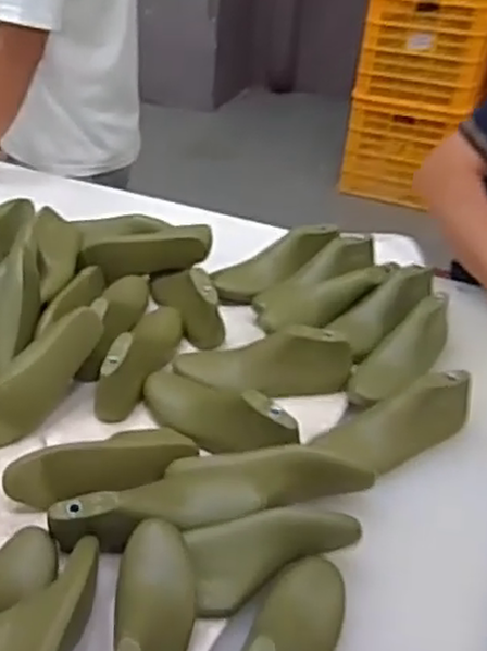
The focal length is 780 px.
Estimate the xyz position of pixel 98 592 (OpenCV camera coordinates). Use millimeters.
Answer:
(-148, 276, 764)

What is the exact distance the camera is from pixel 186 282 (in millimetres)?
1158

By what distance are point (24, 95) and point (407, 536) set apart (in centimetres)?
105.6

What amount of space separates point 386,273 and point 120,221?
42.5 centimetres

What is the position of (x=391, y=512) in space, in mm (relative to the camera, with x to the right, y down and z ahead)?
(170, 221, 930)

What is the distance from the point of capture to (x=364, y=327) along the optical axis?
1107 mm

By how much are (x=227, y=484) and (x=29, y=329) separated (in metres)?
0.365

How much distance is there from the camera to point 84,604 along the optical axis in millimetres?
709

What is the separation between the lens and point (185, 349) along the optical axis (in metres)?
1.129

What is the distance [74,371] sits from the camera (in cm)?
99.5

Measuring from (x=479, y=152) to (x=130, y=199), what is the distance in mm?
584

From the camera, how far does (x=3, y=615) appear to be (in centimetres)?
64.7

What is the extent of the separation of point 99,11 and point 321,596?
1158mm

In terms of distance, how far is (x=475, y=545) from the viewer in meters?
0.875

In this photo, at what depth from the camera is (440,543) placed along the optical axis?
0.884 meters

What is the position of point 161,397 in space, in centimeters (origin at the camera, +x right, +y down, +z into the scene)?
(-10.5, 9.2, 97.8)

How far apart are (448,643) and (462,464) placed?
0.842ft

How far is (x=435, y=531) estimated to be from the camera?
898 mm
